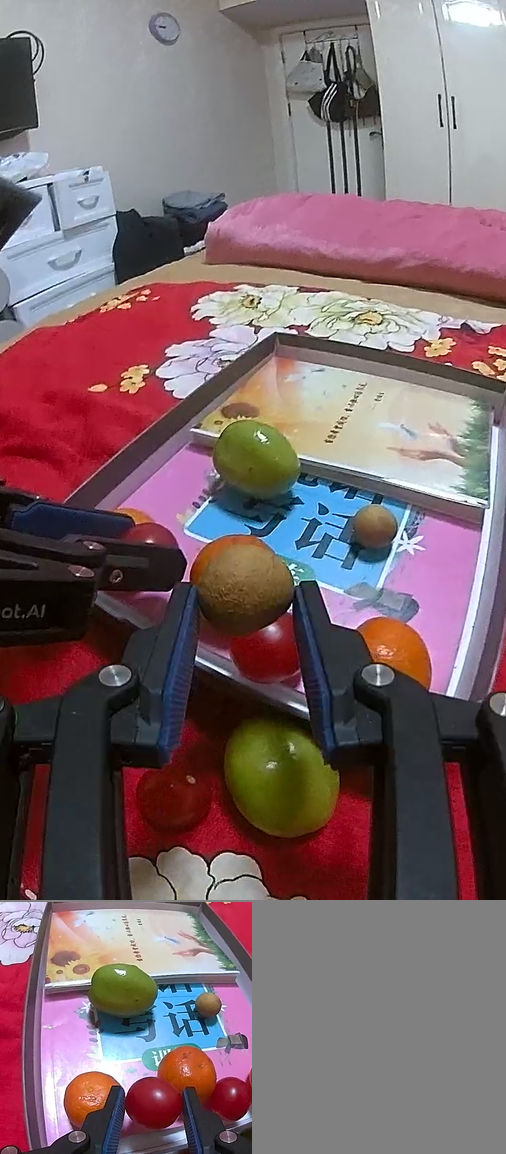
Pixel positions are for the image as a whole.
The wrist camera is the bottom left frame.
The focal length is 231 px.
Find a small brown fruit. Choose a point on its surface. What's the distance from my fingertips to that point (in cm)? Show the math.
Where the fingertips would meet: pixel (154, 1093), depth ≈ 13.1 cm
Small brown fruit: pixel (208, 1004), depth ≈ 19.9 cm
Forward = object depth − fingertip depth = 19.9 − 13.1 = 6.8 cm
Right of the fingertips ≈ 4.7 cm
Down from the fingertips ≈ -6.0 cm
Distance = √(forward² + right² + down²) = √(6.8² + 4.7² + (-6.0)²) = 10.2 cm
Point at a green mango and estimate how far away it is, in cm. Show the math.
Location: (122, 990)
Edge pixels: (91, 982), (156, 999)
Apparent size = √((156 − 91)² + (999 − 982)²) = 67 px
Actual size ≈ 5.2 cm
Depth = focal length × actual size ÷ apparent size = 231 × 5.2 ÷ 67 = 17.9 cm
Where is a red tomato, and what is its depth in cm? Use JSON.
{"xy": [153, 1102], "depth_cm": 11.1}
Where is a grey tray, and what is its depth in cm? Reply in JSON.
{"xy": [31, 1017], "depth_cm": 15.3}
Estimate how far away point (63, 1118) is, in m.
0.139
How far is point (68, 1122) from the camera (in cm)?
13.9
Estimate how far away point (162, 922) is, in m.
0.277
